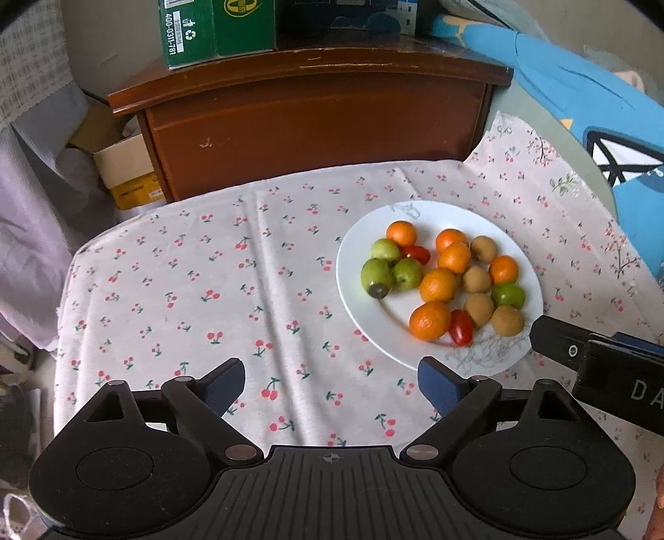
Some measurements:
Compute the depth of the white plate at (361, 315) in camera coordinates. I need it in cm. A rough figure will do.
24 cm

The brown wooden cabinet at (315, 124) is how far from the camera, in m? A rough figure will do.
0.33 m

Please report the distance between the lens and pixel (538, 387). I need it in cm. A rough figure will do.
8 cm

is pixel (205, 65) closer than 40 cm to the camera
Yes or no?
yes

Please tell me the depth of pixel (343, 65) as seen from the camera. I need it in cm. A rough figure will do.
26 cm

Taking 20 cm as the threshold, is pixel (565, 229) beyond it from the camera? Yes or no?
yes

